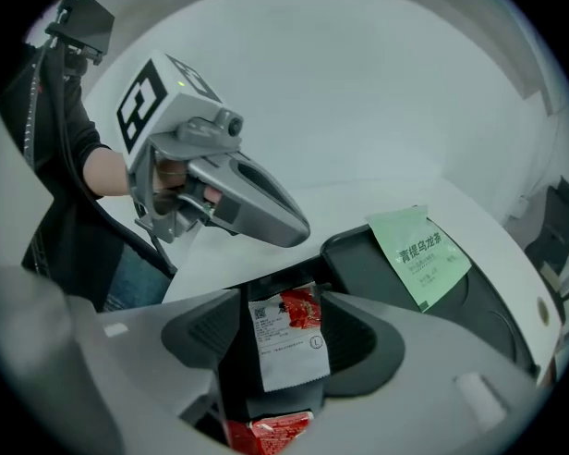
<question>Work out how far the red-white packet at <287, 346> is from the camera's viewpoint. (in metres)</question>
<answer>That's 0.125 meters.</answer>
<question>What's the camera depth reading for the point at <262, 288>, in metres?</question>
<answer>0.143 meters, roughly.</answer>
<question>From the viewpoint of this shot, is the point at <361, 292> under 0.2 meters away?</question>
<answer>yes</answer>
